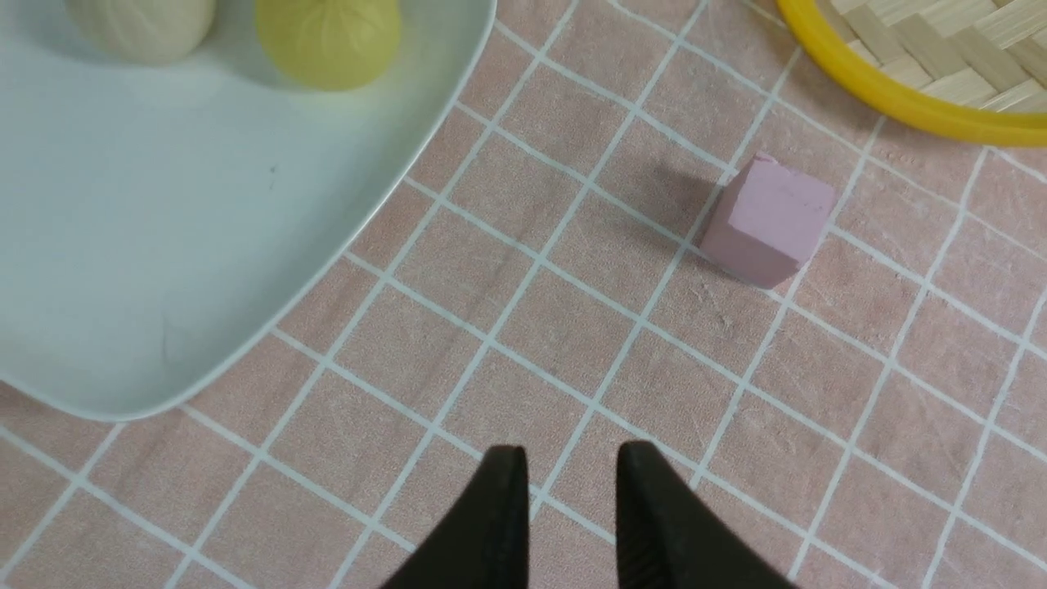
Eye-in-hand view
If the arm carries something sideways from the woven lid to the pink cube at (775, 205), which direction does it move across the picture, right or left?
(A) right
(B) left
B
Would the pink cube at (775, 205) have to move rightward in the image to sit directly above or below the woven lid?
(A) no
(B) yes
B
